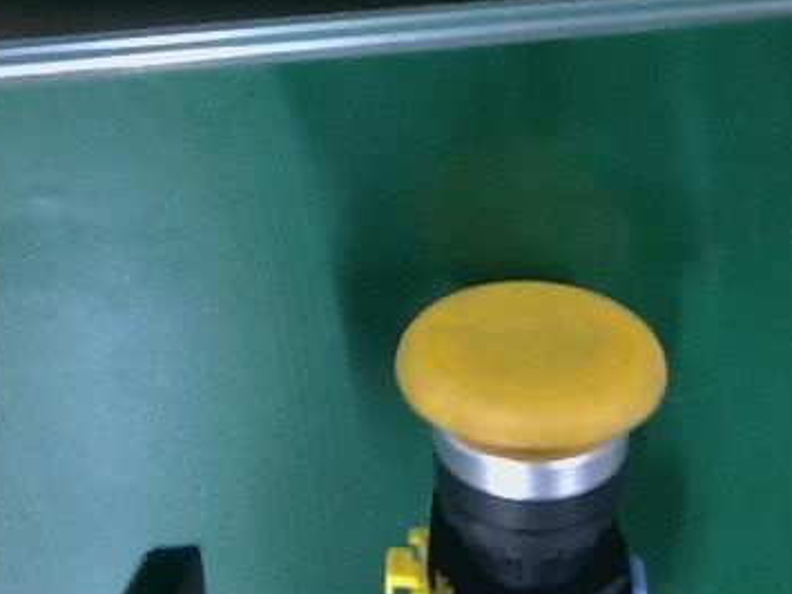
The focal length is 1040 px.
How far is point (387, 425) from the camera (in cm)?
17.5
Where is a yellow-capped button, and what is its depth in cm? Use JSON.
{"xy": [529, 369], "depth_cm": 15.2}
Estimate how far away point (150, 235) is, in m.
0.165
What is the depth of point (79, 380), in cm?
17.4
